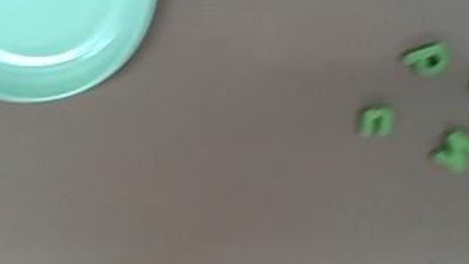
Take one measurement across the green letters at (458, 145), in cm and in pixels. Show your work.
True span ≈ 3.4 cm
Opposite edges: (444, 166), (467, 134)
Span in the image = √((467 − 444)² + (166 − 134)²) = 39 px
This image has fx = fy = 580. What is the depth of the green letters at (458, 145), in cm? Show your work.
Distance = focal length × true span ÷ span in the image = 580 × 3.4 ÷ 39 = 50.6 cm
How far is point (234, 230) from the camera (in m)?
0.536
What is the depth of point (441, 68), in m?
0.482
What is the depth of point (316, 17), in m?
0.469
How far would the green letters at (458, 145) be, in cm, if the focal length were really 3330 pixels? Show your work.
Distance = focal length × true span ÷ span in the image = 3330 × 3.4 ÷ 39 = 290.3 cm
